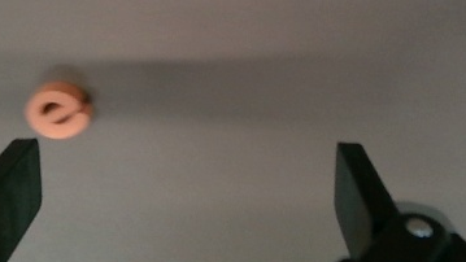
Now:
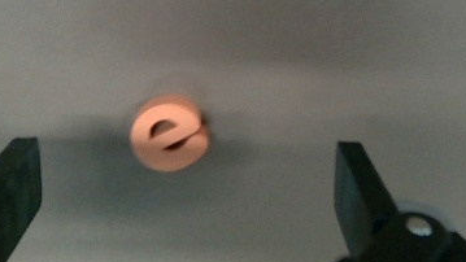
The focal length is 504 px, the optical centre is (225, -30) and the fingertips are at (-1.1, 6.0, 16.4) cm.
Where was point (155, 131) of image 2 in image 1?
[47, 109]
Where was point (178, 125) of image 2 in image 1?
[63, 106]
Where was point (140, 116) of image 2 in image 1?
[33, 96]
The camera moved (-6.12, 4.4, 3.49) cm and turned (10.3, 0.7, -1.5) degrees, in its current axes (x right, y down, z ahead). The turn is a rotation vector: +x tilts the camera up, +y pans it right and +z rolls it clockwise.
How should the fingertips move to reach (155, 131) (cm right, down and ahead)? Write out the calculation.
Match in image 1: (47, 109)
Lens distortion: small
Without the rotation = (47, 109) rotated by (-10.3, -0.7, 1.5) degrees = (22, 208)
Parallax in x = 22 − 155 = -133 px
Pixels from centre = 22 − 225 = -203 px
Depth = (focal length × move right − pixels from centre × move ahead) ÷ parallax = (504 × (-6.12) − (-203) × 3.49) ÷ (-133) = (-3084.48 − (-708.47)) ÷ (-133) = -2376.01 ÷ (-133) = 17.9 cm
Right of the camera = (x − centre x) × depth ÷ focal length = (155 − 225) × 17.9 ÷ 504 = -2.5 cm
Down from the camera = (y − centre y) × depth ÷ focal length = (131 − (-30)) × 17.9 ÷ 504 = 5.7 cm
From the fingertips = (right, down, depth) − fingertips = (-2.5, 5.7, 17.9) − (-1.1, 6.0, 16.4) = (-1.4, -0.3, 1.5) cm
If I closed now, would that point be between the fingertips? maybe
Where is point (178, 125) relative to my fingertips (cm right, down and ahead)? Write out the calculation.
Match in image 1: (63, 106)
Lens distortion: small
Without the rotation = (63, 106) rotated by (-10.3, -0.7, 1.5) degrees = (40, 205)
Parallax in x = 40 − 178 = -138 px
Pixels from centre = 40 − 225 = -185 px
Depth = (focal length × move right − pixels from centre × move ahead) ÷ parallax = (504 × (-6.12) − (-185) × 3.49) ÷ (-138) = (-3084.48 − (-645.65)) ÷ (-138) = -2438.83 ÷ (-138) = 17.7 cm
Right of the camera = (x − centre x) × depth ÷ focal length = (178 − 225) × 17.7 ÷ 504 = -1.7 cm
Down from the camera = (y − centre y) × depth ÷ focal length = (125 − (-30)) × 17.7 ÷ 504 = 5.4 cm
From the fingertips = (right, down, depth) − fingertips = (-1.7, 5.4, 17.7) − (-1.1, 6.0, 16.4) = (-0.6, -0.6, 1.3) cm
If I closed now, would that point be between the fingertips? maybe
